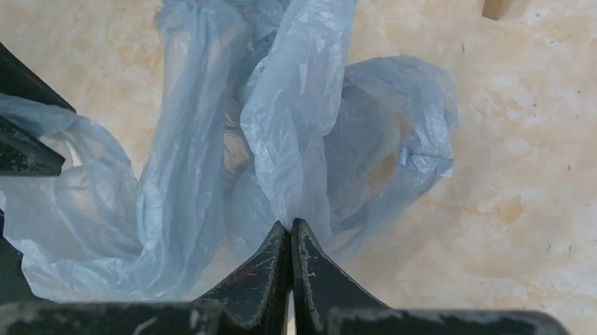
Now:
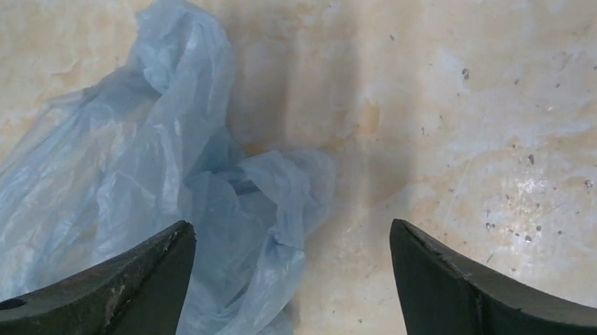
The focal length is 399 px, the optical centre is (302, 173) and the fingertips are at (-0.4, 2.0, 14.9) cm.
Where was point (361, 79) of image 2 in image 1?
[524, 180]
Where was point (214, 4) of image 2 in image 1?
[448, 59]
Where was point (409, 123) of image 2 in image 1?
[541, 235]
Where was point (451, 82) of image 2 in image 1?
[595, 228]
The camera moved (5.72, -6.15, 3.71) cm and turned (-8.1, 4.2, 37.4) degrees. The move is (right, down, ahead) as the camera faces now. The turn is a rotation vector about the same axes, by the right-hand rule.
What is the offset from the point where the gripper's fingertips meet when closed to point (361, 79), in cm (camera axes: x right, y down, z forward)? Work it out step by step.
Same point in image 1: (524, 180)
Lens distortion: small
With the camera's turn undone = (524, 180) rotated by (8.1, -4.2, -37.4) degrees = (437, 1)
Parallax in y = 1 - 79 = -78 px
Pixels from centre = 1 - 173 = -172 px
Depth = (focal length * move down - pixels from centre * move ahead) / parallax = (399 * (-6.15) - (-172) * 3.71) / (-78) = (-2453.85 - (-638.12)) / (-78) = -1815.73 / (-78) = 23.3 cm
Right of the camera = (x - centre x) * depth / focal length = (361 - 302) * 23.3 / 399 = 3.4 cm
Down from the camera = (y - centre y) * depth / focal length = (79 - 173) * 23.3 / 399 = -5.5 cm
Offset = (right, down, depth) - fingertips = (3.4, -5.5, 23.3) - (-0.4, 2.0, 14.9) = (3.8, -7.5, 8.4) cm
If I closed now, would that point be between the fingertips? no
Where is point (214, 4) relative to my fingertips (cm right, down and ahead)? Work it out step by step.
Same point in image 1: (448, 59)
Lens distortion: small
With the camera's turn undone = (448, 59) rotated by (8.1, -4.2, -37.4) degrees = (305, -60)
Parallax in x = 305 - 214 = 91 px
Pixels from centre = 305 - 302 = 3 px
Depth = (focal length * move right - pixels from centre * move ahead) / parallax = (399 * 5.72 - 3 * 3.71) / 91 = (2282.28 - 11.13) / 91 = 2271.15 / 91 = 25.0 cm
Right of the camera ~ -5.6 cm
Down from the camera ~ -10.7 cm
Offset = (right, down, depth) - fingertips = (-5.6, -10.7, 25.0) - (-0.4, 2.0, 14.9) = (-5.2, -12.7, 10.1) cm
If I closed now, would that point be between the fingertips? no
